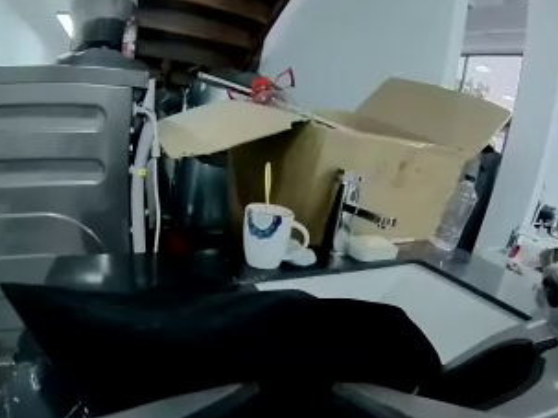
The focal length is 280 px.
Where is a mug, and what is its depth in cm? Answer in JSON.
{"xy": [267, 225], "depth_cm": 41.3}
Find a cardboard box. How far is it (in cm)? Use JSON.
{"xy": [395, 153], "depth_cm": 59.4}
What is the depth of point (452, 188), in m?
0.77
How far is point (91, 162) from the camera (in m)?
0.41
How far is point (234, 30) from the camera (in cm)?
178.8
